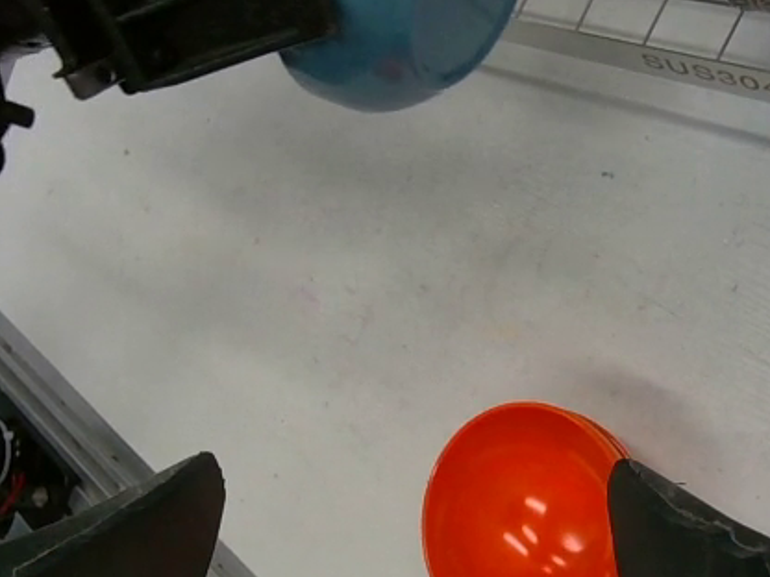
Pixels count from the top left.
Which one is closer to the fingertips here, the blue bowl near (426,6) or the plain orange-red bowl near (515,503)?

The jaws are nearer to one of the blue bowl near (426,6) and the plain orange-red bowl near (515,503), namely the blue bowl.

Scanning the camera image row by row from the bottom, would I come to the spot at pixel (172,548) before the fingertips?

Yes.

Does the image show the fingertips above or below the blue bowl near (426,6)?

In the image, the fingertips are below the blue bowl near (426,6).

